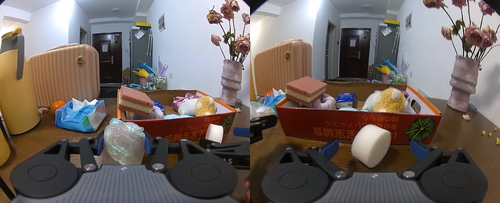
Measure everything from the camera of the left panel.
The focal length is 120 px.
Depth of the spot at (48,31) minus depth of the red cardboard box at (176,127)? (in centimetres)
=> 177.4
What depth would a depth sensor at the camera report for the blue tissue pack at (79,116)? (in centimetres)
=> 28.8
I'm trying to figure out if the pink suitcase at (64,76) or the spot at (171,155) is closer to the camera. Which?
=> spot at (171,155)
